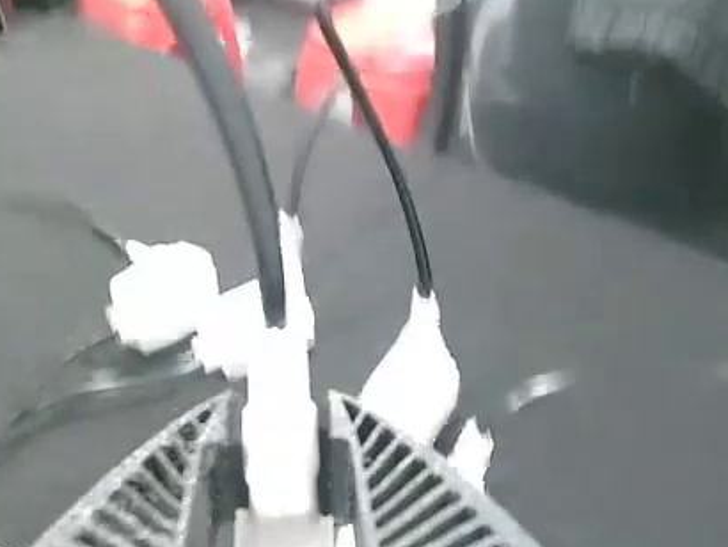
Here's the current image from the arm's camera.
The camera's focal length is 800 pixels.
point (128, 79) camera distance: 0.639 m
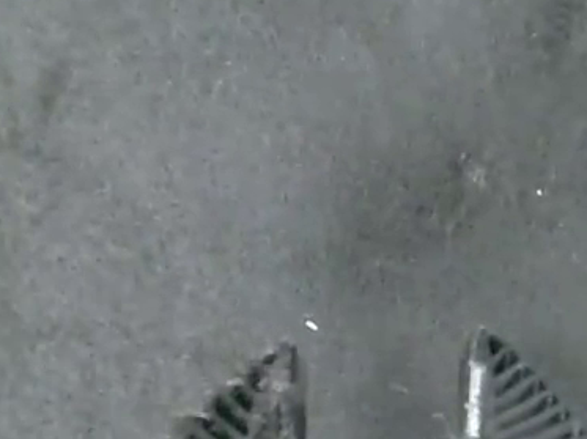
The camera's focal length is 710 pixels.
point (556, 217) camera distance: 0.150 m
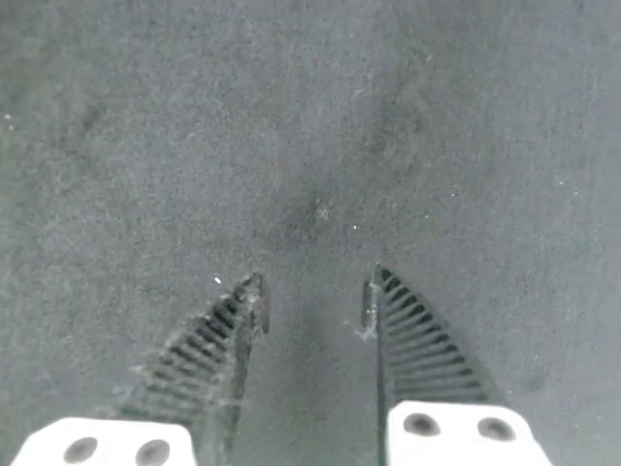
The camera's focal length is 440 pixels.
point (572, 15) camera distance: 0.188 m
